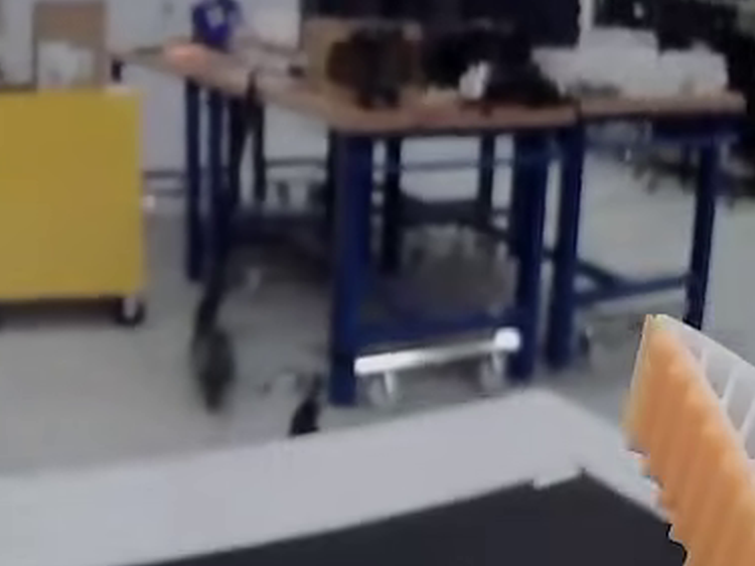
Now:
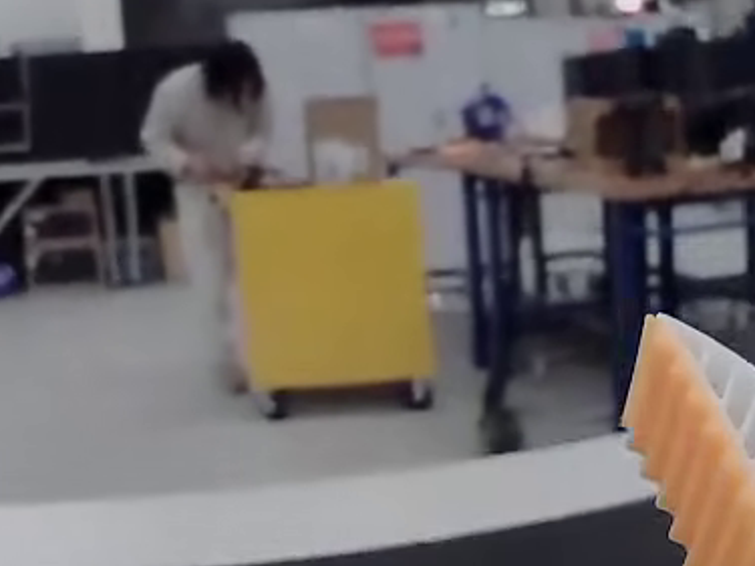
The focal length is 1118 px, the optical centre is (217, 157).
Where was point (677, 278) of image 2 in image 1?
[403, 198]
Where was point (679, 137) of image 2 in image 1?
[417, 67]
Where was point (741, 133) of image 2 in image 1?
[484, 69]
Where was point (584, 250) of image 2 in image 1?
[307, 158]
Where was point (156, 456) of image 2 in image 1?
out of view
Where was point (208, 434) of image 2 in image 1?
out of view
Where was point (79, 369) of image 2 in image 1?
out of view
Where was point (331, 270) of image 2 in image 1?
[50, 177]
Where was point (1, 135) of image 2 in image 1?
out of view
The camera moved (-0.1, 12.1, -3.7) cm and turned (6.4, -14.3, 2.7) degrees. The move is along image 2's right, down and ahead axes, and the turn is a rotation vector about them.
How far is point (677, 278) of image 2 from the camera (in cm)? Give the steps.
Match in image 1: (403, 198)
Lens distortion: too large to triangulate
Depth by eye ≈ 482.4 cm
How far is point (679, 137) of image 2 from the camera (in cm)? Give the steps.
Match in image 1: (417, 67)
Lens distortion: too large to triangulate
Depth by eye ≈ 331.7 cm
